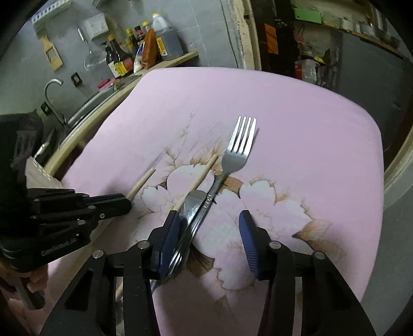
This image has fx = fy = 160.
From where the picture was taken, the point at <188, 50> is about 54.8 centimetres away.
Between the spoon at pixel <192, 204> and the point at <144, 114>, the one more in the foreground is the spoon at pixel <192, 204>.
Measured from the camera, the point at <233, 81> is 22.3 centimetres away.
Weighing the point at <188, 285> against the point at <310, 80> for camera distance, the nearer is the point at <188, 285>.
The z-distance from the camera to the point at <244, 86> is 21.3 centimetres.
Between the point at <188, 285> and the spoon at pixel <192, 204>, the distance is 6.8 centimetres.
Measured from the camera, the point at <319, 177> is 11.6 centimetres away.
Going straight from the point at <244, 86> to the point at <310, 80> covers 128.4 centimetres.
